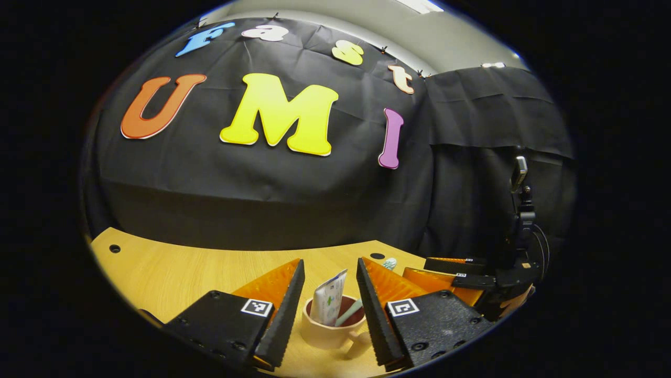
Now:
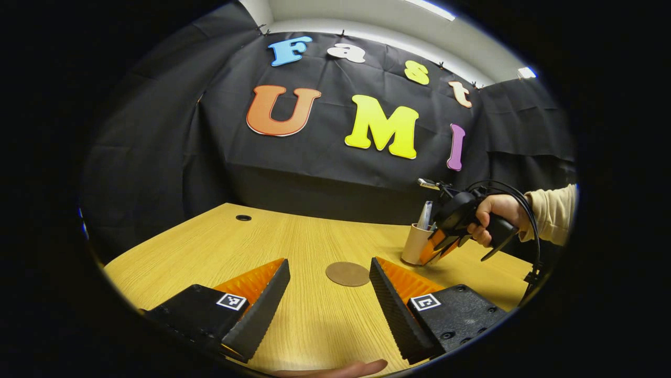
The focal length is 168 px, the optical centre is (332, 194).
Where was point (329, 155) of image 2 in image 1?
[196, 159]
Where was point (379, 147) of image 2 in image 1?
[272, 141]
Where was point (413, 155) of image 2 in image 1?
[326, 150]
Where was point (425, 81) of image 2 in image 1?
[358, 61]
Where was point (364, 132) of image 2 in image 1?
[249, 120]
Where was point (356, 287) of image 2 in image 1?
out of view
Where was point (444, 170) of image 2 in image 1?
[374, 170]
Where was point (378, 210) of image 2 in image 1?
[275, 235]
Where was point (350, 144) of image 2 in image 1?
[228, 139]
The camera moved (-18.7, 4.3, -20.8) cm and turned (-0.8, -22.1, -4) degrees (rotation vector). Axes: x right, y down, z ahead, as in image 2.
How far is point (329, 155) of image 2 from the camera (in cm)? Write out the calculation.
Same point in image 1: (196, 159)
Lens distortion: too large to triangulate
Estimated depth ≈ 63.1 cm
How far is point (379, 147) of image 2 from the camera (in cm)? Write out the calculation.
Same point in image 1: (272, 141)
Lens distortion: too large to triangulate
Estimated depth ≈ 66.9 cm
